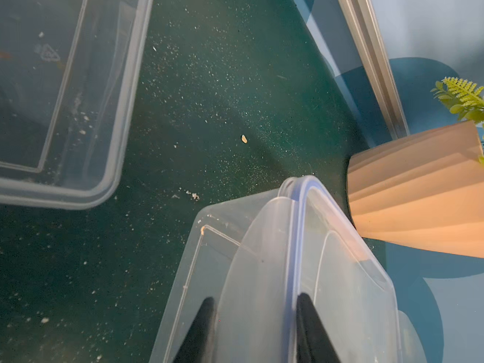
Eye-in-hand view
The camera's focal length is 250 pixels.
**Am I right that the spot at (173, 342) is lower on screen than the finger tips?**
Yes.

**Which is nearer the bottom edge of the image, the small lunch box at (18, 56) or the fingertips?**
The fingertips are nearer the bottom of the image than the small lunch box at (18, 56).

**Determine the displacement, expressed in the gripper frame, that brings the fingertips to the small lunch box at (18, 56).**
About 9.8 cm left, 7.9 cm up and 4.9 cm forward.

